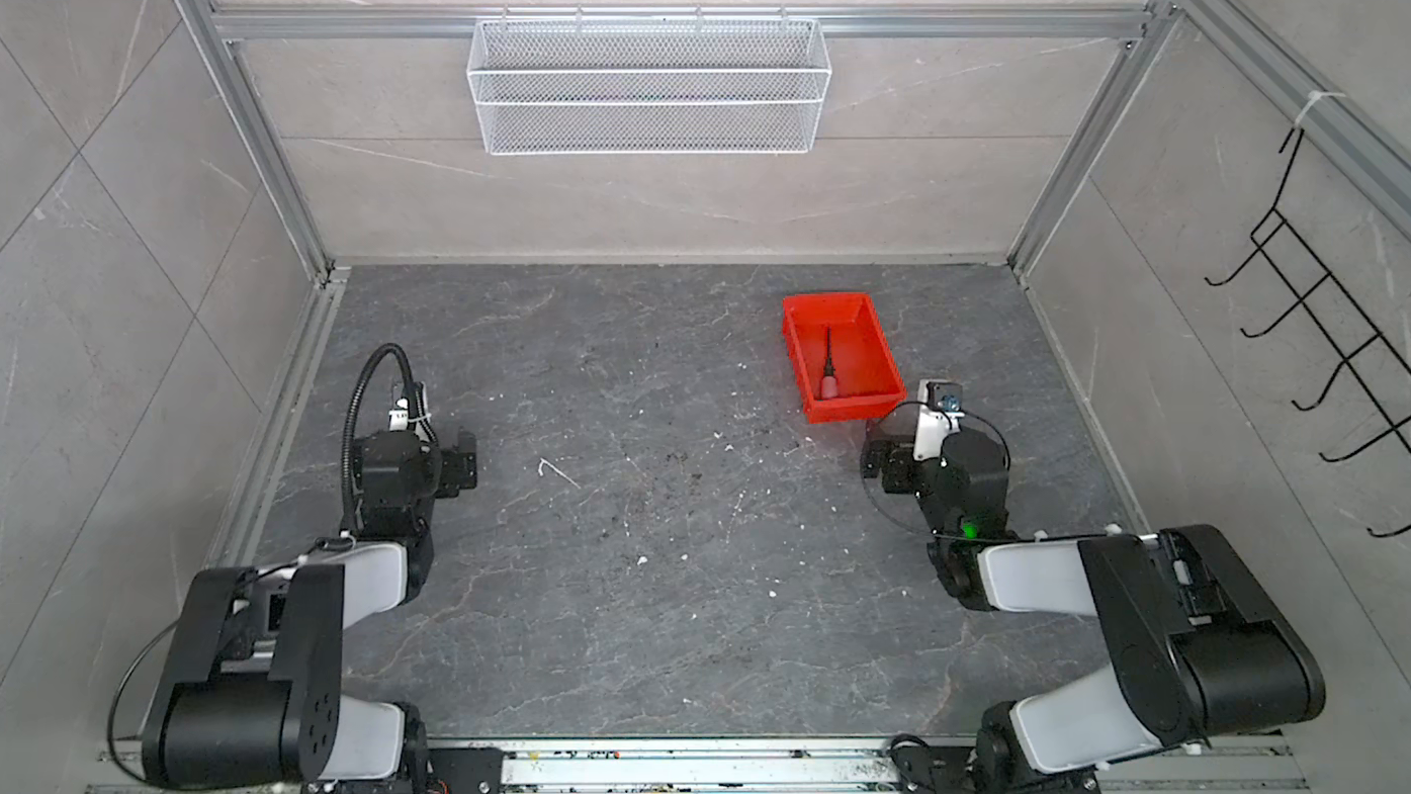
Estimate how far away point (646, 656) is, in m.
0.837
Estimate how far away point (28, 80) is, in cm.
68.0
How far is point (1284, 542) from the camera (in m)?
0.781
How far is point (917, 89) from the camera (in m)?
1.037
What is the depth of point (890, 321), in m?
1.164
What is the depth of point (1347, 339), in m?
0.716
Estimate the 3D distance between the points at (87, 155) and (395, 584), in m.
0.537
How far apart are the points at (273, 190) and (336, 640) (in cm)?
82.7
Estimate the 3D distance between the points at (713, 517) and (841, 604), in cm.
18.2
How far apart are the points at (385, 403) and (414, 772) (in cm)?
51.3
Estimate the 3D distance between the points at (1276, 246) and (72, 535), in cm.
129.6
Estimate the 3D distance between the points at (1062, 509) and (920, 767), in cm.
39.3
